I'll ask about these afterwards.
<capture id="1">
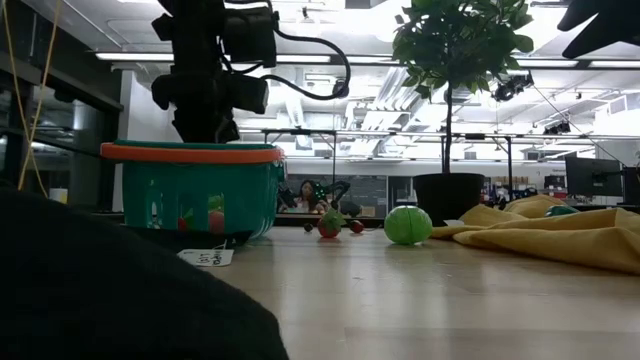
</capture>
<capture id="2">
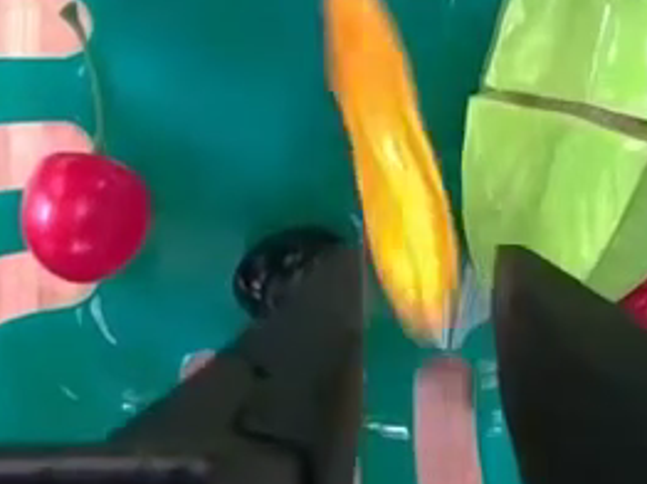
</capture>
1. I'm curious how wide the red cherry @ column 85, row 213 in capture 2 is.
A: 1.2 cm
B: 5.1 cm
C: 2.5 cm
C: 2.5 cm
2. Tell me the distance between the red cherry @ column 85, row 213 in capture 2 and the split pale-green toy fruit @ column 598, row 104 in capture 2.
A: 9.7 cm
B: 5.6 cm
A: 9.7 cm
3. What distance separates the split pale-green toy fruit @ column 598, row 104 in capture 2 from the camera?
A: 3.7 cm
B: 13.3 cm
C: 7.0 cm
B: 13.3 cm
